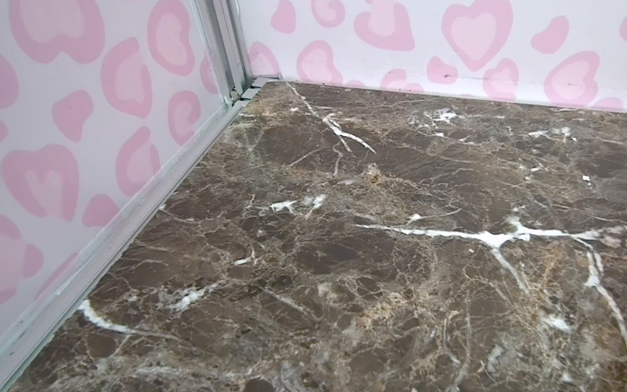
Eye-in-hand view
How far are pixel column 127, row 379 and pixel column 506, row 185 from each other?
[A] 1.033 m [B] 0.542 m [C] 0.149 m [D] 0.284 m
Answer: [D]
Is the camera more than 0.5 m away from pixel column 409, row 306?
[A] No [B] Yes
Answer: [A]
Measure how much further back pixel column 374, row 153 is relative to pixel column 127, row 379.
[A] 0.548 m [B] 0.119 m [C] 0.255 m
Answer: [B]
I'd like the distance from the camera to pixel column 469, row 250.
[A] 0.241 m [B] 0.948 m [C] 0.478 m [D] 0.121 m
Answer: [A]
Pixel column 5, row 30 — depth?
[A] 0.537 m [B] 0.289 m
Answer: [B]
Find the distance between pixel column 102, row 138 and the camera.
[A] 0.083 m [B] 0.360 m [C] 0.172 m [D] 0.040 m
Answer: [B]
